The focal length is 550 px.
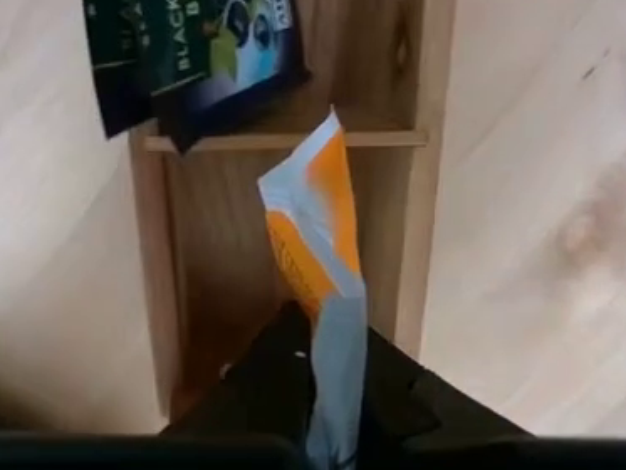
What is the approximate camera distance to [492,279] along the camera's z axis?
21.8cm

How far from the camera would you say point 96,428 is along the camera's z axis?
21.3 cm

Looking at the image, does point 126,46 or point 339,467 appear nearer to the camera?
point 339,467

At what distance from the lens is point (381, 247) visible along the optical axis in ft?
0.53

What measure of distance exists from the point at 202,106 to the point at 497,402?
0.19 m

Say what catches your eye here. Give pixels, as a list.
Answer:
- orange band (313,234)

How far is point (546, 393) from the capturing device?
9.63 inches

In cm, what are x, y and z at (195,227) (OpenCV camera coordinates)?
(-4.1, -0.3, 18.7)

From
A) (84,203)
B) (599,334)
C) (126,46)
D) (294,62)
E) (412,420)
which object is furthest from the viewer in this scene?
(599,334)

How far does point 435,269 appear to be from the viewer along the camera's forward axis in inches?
8.31

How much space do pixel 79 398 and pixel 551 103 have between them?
0.20 meters

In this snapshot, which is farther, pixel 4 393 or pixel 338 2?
pixel 4 393

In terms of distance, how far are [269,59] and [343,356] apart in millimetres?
92

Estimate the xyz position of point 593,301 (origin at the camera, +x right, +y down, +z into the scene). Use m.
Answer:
(0.111, 0.026, 0.230)

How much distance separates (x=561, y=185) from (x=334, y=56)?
9.8 cm

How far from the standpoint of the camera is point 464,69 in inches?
7.26

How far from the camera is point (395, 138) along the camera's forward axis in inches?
5.38

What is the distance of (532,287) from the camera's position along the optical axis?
0.22m
